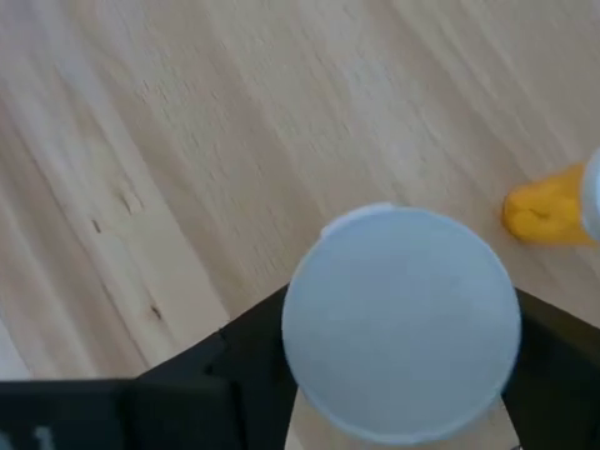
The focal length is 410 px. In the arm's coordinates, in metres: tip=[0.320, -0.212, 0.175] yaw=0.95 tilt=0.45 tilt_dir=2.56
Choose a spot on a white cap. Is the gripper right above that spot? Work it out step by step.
White cap: pixel (400, 324)
Where the gripper would land: (395, 294)
Offset right in the image ≈ -0.002 m
Offset up in the image ≈ -0.003 m
Image right, in the arm's axes = (cos(yaw), sin(yaw)) = (cos(0.95), sin(0.95)) = (0.582, 0.813)
Image up, in the arm's axes = (-sin(yaw), cos(yaw)) = (-0.813, 0.582)
Move = offset right · image right + offset up · image up = -0.002 · (0.582, 0.813) + (-0.003) · (-0.813, 0.582) = (0.001, -0.003) m
Goal = tip + move = (0.320, -0.212) + (0.001, -0.003) = (0.321, -0.215) m
Length of the move = √(0.001² + (-0.003)²) = 0.003 m
Lined up (within 0.02 m)? 0.003 < 0.02, so yes
